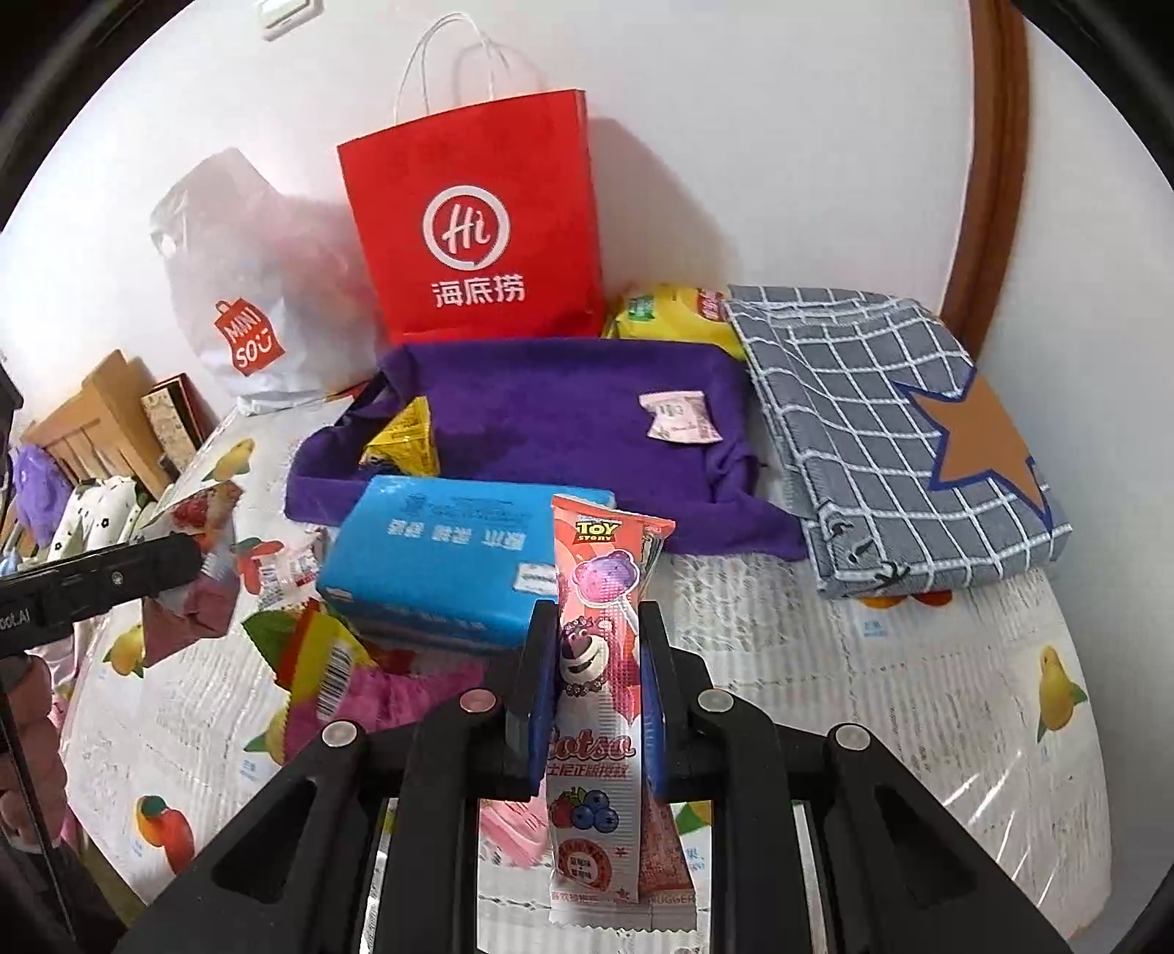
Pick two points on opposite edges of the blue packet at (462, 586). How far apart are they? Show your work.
Actual size ~ 9.0 cm
Edge pixels: (458, 648), (470, 481)
Size in the image = sqrt((470 - 458)**2 + (648 - 481)**2) = 167 px
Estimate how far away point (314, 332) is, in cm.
38.4
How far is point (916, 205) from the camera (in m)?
0.34
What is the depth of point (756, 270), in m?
0.45
